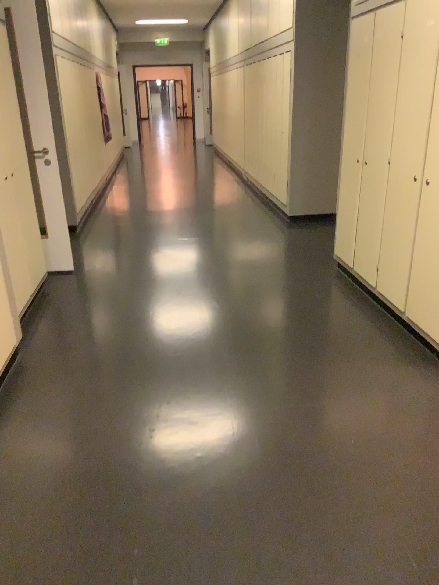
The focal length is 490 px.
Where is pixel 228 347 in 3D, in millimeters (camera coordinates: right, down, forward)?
(59, 360, 2854)

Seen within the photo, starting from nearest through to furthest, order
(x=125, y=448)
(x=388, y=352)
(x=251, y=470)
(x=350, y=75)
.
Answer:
(x=251, y=470) → (x=125, y=448) → (x=388, y=352) → (x=350, y=75)

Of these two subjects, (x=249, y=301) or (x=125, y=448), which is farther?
(x=249, y=301)

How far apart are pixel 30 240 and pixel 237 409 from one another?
194 centimetres

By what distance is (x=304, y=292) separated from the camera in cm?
358

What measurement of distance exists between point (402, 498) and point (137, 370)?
1.45m

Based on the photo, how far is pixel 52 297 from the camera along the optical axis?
11.8 ft

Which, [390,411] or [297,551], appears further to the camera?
[390,411]

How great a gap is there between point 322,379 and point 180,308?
123 centimetres

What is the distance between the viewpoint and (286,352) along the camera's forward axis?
278 cm

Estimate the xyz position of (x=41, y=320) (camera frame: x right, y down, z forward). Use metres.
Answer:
(-1.18, 0.23, 3.23)

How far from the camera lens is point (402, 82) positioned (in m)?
2.70

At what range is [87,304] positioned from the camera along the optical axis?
11.4 ft

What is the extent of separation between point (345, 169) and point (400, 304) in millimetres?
1140

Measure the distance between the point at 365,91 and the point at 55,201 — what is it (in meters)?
2.44

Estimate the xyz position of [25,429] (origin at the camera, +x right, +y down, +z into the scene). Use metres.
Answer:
(-0.87, 0.65, 2.18)

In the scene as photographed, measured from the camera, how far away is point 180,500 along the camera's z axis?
69.8 inches

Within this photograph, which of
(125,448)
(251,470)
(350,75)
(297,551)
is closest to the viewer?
(297,551)

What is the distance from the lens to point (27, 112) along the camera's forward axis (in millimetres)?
3492

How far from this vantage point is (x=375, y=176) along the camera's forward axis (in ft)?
10.4

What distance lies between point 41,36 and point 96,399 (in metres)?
2.73

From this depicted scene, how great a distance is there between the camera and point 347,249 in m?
3.63

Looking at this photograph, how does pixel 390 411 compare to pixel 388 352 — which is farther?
pixel 388 352
